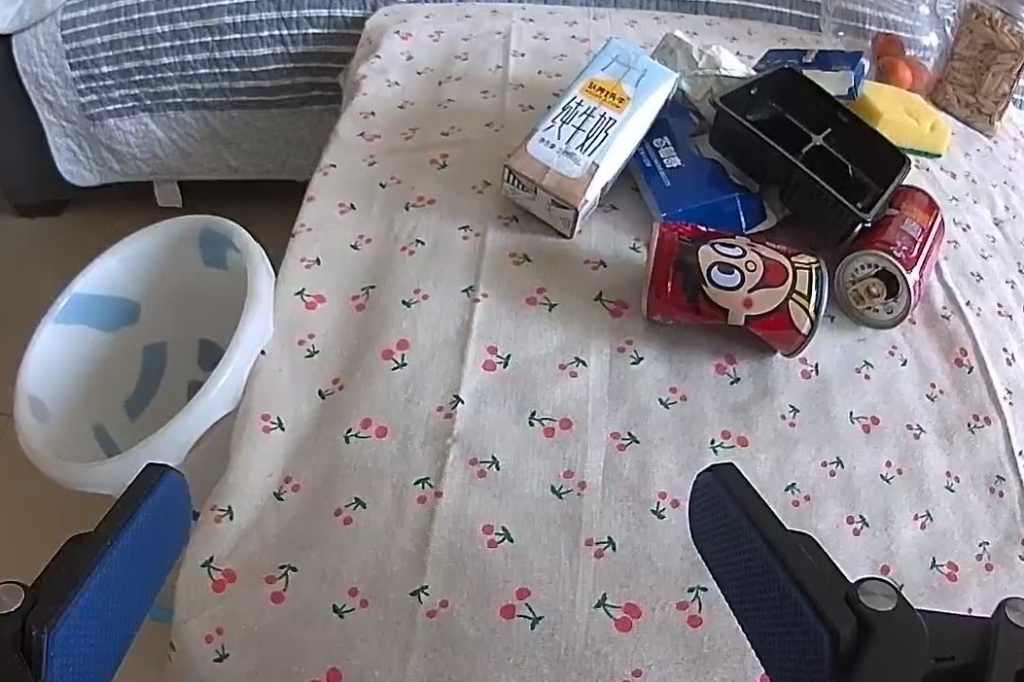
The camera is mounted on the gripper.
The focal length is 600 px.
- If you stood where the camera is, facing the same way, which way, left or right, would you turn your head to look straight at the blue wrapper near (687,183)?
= right
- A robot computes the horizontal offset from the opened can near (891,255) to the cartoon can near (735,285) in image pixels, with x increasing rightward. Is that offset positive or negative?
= negative
